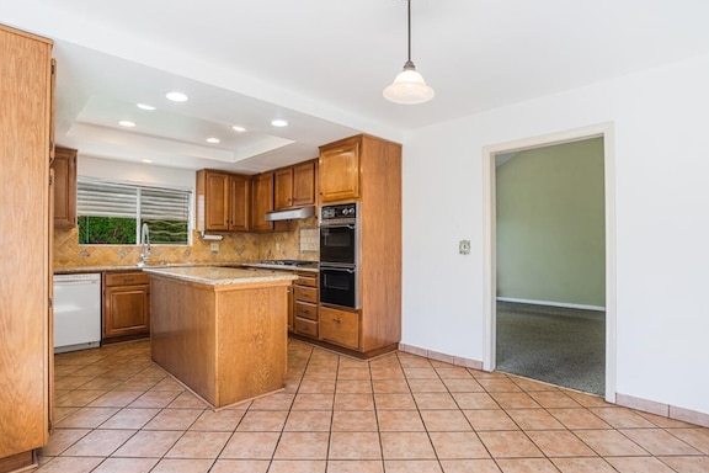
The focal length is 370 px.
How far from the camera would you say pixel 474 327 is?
352 centimetres

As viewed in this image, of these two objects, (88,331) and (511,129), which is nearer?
(511,129)

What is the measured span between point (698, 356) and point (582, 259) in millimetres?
4959

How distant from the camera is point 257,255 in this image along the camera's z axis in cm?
628

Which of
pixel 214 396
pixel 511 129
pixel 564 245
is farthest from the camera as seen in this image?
pixel 564 245

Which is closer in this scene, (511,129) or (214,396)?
(214,396)

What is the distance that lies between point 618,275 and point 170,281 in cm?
359

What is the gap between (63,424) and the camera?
7.73 feet

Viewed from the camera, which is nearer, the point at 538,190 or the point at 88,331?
the point at 88,331

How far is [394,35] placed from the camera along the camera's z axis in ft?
7.27

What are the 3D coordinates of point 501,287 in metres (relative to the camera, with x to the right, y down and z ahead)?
(3.25, 1.13, 8.18)

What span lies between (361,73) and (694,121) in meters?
2.27

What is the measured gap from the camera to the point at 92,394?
9.29 ft

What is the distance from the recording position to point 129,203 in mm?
5097

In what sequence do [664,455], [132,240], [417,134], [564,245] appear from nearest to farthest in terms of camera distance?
[664,455], [417,134], [132,240], [564,245]

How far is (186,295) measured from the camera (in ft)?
9.70

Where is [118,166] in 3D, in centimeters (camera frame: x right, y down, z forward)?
(-314, -92, 493)

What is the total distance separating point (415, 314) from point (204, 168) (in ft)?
12.0

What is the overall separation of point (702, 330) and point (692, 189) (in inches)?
36.8

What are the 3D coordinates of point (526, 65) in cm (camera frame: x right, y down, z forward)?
(120, -119, 262)

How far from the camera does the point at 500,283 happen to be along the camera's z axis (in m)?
8.26

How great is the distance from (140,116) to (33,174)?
7.06 ft

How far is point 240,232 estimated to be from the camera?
599cm
